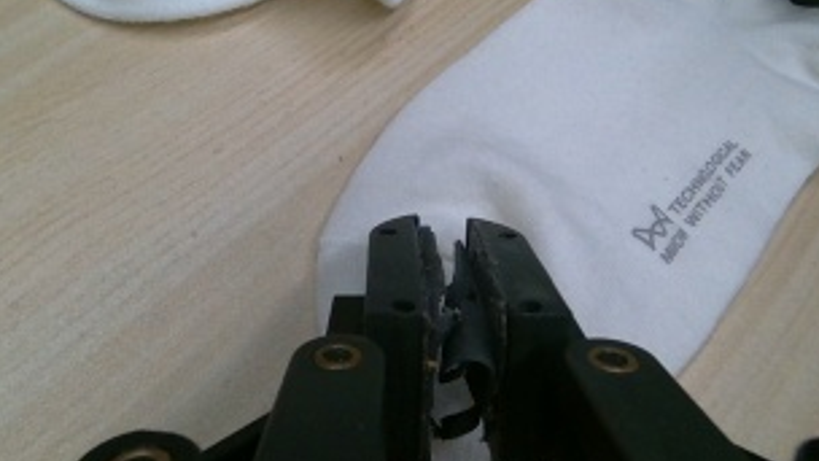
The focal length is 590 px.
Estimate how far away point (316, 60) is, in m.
0.136
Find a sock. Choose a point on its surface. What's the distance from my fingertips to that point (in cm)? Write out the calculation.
Where the fingertips would meet: pixel (443, 279), depth ≈ 11.4 cm
Sock: pixel (629, 128), depth ≈ 14.3 cm
Ahead = object depth - fingertip depth = 14.3 - 11.4 = 2.9 cm
Right of the fingertips ≈ 4.8 cm
Down from the fingertips ≈ -3.5 cm
Distance = √(ahead² + right² + down²) = √(2.9² + 4.8² + (-3.5)²) = 6.6 cm
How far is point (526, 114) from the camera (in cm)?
13.9
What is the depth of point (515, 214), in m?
0.114
